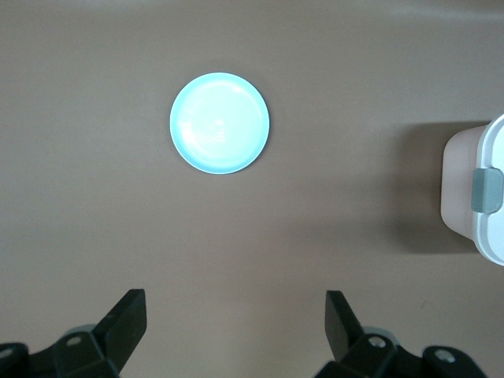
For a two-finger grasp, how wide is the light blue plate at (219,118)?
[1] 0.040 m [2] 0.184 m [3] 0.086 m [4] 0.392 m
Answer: [2]
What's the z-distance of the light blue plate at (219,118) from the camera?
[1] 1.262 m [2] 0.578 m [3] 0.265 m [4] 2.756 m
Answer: [2]
